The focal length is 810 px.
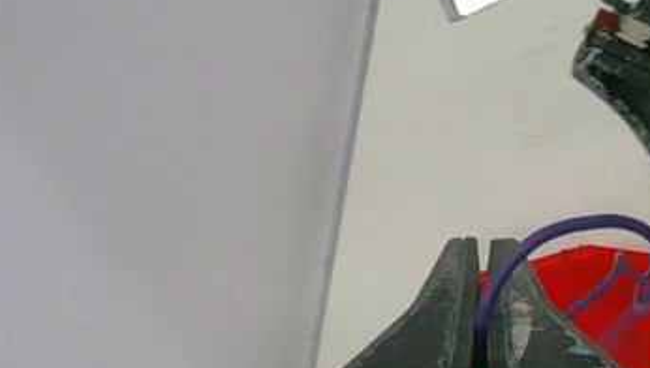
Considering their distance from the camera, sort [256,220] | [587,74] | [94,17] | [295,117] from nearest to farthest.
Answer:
[587,74] → [94,17] → [256,220] → [295,117]

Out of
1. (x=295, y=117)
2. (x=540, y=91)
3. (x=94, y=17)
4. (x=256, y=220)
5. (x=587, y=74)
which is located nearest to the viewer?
(x=587, y=74)

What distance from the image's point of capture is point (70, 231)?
719 mm

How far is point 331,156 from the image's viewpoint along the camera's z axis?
0.913 meters

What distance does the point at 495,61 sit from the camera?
2.540 feet

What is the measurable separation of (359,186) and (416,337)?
76.7 centimetres

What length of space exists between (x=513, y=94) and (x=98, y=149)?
366mm

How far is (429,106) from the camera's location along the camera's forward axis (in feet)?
2.707

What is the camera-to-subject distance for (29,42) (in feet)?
2.373

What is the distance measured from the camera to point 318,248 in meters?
0.880

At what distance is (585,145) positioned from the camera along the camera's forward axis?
2.132ft

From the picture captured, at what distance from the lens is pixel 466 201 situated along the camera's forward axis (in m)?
0.733

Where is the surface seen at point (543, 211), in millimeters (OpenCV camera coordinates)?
(183, 23, 660)

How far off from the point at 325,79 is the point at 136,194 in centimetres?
26.5

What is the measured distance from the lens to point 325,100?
3.025 ft

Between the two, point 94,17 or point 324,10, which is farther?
point 324,10

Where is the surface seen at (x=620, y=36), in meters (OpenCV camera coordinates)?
(0.090, -0.045, 0.236)

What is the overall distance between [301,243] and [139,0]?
28.2 centimetres

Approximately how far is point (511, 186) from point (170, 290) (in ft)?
1.035

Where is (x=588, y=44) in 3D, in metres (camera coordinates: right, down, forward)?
(0.083, -0.044, 0.244)

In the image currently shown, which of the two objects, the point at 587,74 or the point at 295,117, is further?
the point at 295,117

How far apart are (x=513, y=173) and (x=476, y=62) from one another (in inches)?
5.74

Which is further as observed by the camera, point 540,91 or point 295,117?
point 295,117
